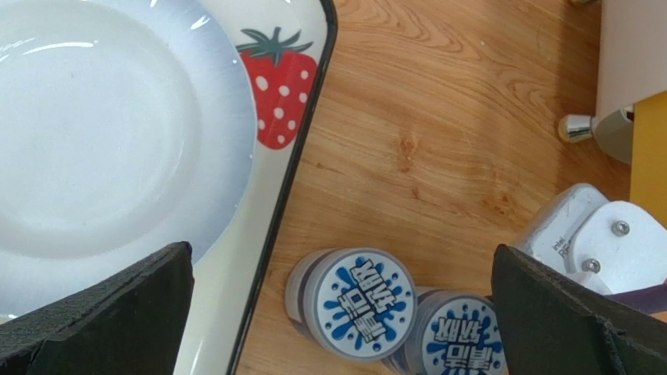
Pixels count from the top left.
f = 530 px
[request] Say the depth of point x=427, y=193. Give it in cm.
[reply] 39.9
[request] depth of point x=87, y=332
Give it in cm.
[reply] 8.8
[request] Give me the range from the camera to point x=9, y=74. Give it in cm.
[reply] 30.9
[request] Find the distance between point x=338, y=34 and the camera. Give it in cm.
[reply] 39.2
